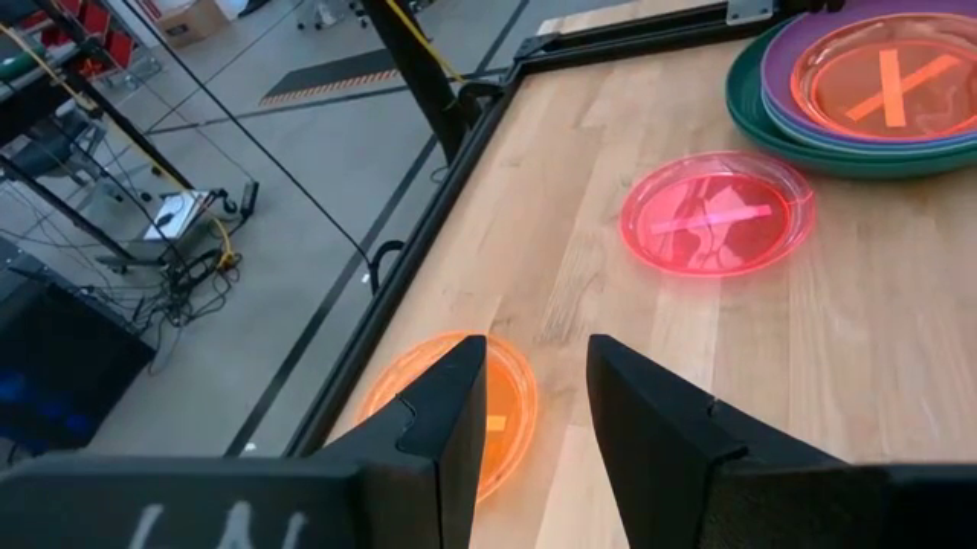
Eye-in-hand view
With respect to the gripper tips, the lateral displacement of the pink plate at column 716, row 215 is 0.190 m to the right.
Projected onto the approach axis, the distance from the fingertips to the pink plate comes to 0.342 m.
